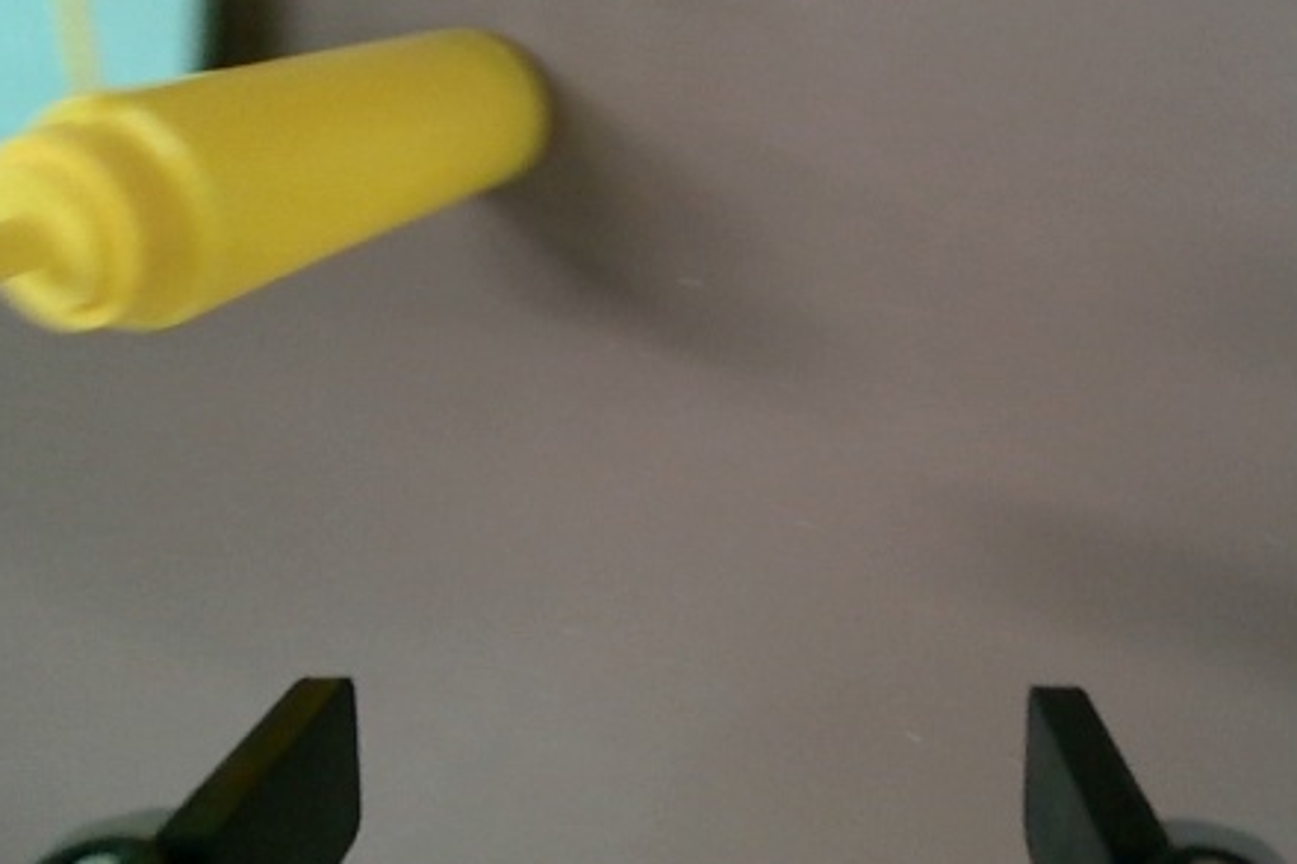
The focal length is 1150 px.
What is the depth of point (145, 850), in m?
0.109
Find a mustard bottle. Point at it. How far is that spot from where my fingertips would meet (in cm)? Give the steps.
Where the fingertips would meet: pixel (701, 709), depth ≈ 16.4 cm
Mustard bottle: pixel (243, 210), depth ≈ 22.4 cm
Ahead = object depth - fingertip depth = 22.4 - 16.4 = 6.0 cm
Right of the fingertips ≈ -9.4 cm
Down from the fingertips ≈ -7.6 cm
Straight-line distance = sqrt(ahead^2 + right^2 + down^2) = sqrt(6.0^2 + (-9.4)^2 + (-7.6)^2) = 13.5 cm
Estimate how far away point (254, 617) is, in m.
0.437
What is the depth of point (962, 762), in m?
0.362
